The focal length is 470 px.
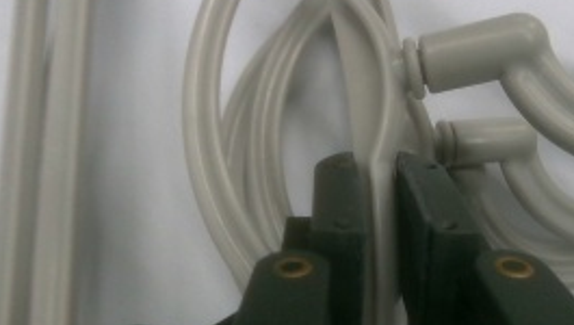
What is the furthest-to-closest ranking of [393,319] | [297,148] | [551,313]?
[297,148] → [393,319] → [551,313]

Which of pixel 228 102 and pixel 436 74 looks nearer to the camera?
pixel 436 74

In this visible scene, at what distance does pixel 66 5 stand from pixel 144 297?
107mm

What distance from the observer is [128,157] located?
0.526 feet

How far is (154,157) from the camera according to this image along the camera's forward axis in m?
0.159

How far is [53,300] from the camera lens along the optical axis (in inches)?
5.73

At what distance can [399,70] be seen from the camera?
0.307 feet

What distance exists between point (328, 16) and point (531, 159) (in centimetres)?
8.1

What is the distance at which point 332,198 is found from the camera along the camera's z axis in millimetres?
82

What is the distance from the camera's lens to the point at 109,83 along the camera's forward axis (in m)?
0.167

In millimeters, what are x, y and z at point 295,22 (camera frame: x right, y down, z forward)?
(3, -46, 156)

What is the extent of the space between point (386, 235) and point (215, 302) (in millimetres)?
76

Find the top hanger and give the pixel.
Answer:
(364,61)

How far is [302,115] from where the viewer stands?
15.6 centimetres

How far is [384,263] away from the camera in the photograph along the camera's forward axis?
88mm

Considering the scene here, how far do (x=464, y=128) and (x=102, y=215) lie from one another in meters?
0.114

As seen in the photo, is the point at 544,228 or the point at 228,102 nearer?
the point at 544,228

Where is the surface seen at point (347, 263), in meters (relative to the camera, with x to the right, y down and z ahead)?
(0.010, 0.016, 0.072)
